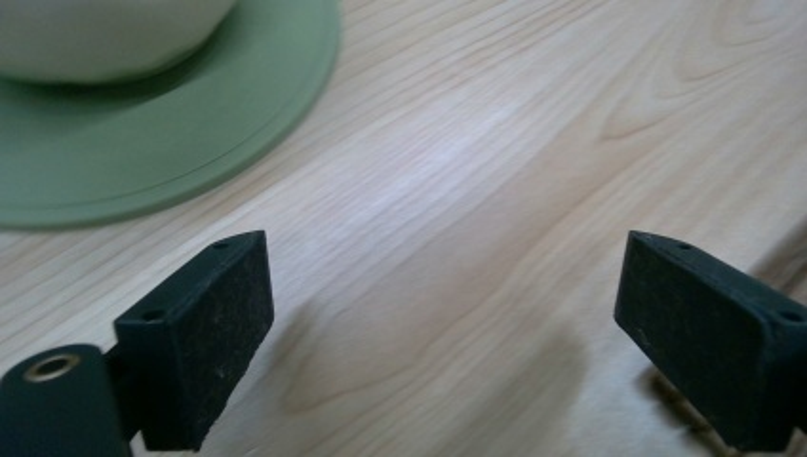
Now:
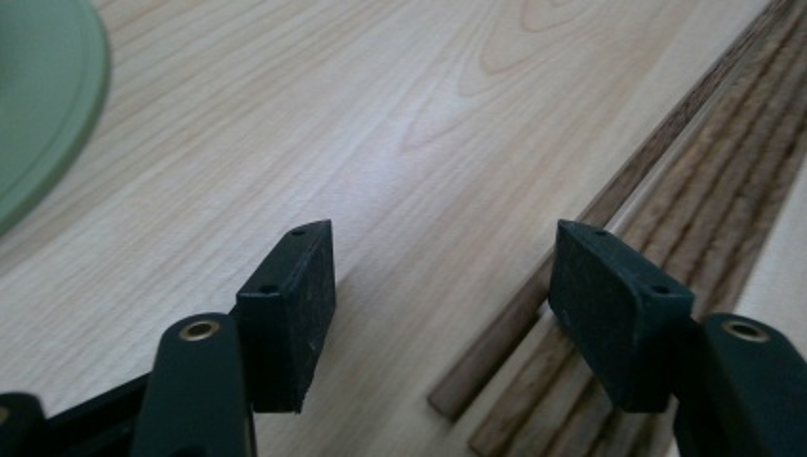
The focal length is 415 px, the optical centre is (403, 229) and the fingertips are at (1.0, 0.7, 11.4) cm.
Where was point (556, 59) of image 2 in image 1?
[752, 75]
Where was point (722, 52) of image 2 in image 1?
out of view
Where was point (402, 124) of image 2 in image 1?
[602, 115]
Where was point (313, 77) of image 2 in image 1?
[518, 61]
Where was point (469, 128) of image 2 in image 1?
[665, 128]
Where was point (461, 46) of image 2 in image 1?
[656, 51]
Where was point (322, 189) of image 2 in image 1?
[528, 164]
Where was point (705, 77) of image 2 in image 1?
out of view
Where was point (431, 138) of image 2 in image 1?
[628, 131]
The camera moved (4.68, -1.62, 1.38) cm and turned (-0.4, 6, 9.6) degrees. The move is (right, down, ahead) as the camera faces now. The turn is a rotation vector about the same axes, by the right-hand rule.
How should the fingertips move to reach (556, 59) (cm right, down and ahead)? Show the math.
Match in image 1: (752, 75)
Lens distortion: small
With the camera's turn undone = (752, 75) rotated by (0.4, -6, -9.6) degrees = (657, 34)
Shift in x = 657 - 556 = 101 px
Pixels from centre = 657 - 403 = 254 px
Depth = (focal length * move right - pixels from centre * move ahead) / shift = (415 * 4.68 - 254 * 1.38) / 101 = (1942.2 - 350.52) / 101 = 1591.68 / 101 = 15.8 cm
Right of the camera = (x - centre x) * depth / focal length = (556 - 403) * 15.8 / 415 = 5.8 cm
Down from the camera = (y - centre y) * depth / focal length = (59 - 229) * 15.8 / 415 = -6.5 cm
From the fingertips = (right, down, depth) - fingertips = (5.8, -6.5, 15.8) - (1.0, 0.7, 11.4) = (4.8, -7.2, 4.4) cm
Is that point where the fingertips would close? no
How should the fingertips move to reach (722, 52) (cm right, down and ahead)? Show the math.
Match in image 1: out of view, so can't triangulate
Estimated depth: about 16.2 cm
Right of the camera: about 12.6 cm
Down from the camera: about -7.0 cm
From the fingertips = (right, down, depth) - fingertips = (12.6, -7.0, 16.2) - (1.0, 0.7, 11.4) = (11.6, -7.7, 4.8) cm
Is that point where the fingertips would close? no
